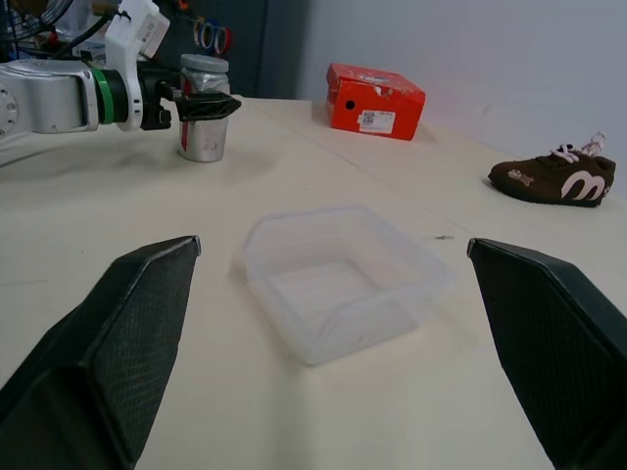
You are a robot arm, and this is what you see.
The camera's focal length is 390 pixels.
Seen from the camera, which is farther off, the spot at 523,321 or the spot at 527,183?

That would be the spot at 527,183.

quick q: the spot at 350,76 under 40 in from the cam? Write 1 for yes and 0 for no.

1

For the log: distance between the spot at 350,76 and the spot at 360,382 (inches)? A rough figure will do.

approx 23 in

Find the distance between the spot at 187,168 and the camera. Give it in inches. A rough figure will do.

It's 17 in away.

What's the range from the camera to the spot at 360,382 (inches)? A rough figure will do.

9 in from the camera.

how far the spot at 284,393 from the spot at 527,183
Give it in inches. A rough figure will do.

Best guess: 18 in.

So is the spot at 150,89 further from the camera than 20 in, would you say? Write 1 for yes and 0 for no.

0

